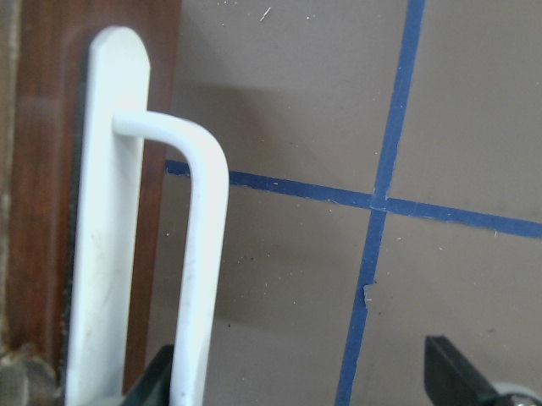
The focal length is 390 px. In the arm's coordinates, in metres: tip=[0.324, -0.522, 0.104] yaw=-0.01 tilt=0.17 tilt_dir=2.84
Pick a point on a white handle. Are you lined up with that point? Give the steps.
White handle: pixel (117, 120)
Going straight down, the gripper lands at: (316, 281)
Error right in the image: about -0.048 m
Error up in the image: about 0.086 m
Image right, in the arm's axes = (cos(yaw), sin(yaw)) = (cos(-0.01), sin(-0.01)) = (1.000, -0.010)
Image up, in the arm's axes = (-sin(yaw), cos(yaw)) = (0.010, 1.000)
Move = error right * image right + error up * image up = -0.048 * (1.000, -0.010) + 0.086 * (0.010, 1.000) = (-0.047, 0.086) m
New position = tip + move = (0.324, -0.522) + (-0.047, 0.086) = (0.277, -0.436) m
Distance to move = sqrt((-0.047)^2 + 0.086^2) = 0.098 m
Lined up (within 0.02 m)? 0.098 >= 0.02, so no
